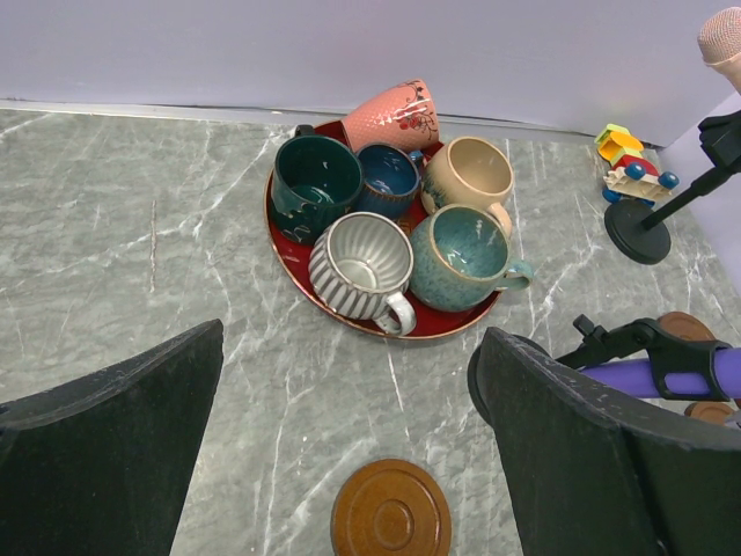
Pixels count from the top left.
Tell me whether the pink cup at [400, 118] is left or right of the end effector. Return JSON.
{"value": "right"}
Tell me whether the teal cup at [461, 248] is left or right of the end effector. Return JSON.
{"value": "right"}
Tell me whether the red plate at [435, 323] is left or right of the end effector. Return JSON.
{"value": "right"}
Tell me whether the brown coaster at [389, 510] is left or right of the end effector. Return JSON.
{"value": "right"}
